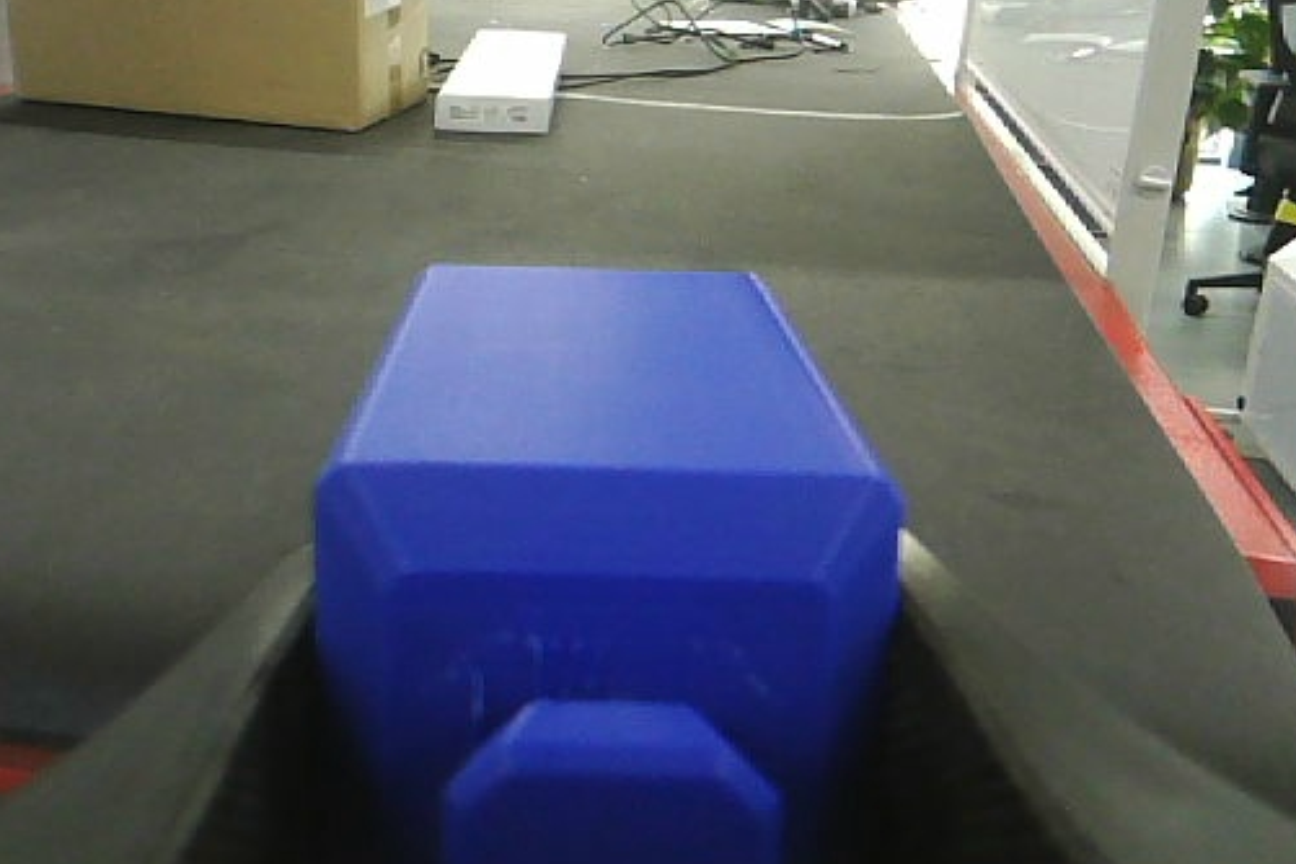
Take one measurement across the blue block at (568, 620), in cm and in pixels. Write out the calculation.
True span ≈ 4.5 cm
Edges: (316, 620), (893, 620)
Span in pixels = 893 − 316 = 577 px
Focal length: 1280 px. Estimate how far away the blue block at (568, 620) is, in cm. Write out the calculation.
Depth = focal length × true span / span in pixels = 1280 × 4.5 / 577 = 10.0 cm
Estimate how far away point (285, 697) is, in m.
0.094
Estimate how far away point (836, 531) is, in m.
0.096
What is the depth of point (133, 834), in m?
0.074
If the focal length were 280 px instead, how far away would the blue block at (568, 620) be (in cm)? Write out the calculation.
Depth = focal length × true span / span in pixels = 280 × 4.5 / 577 = 2.2 cm
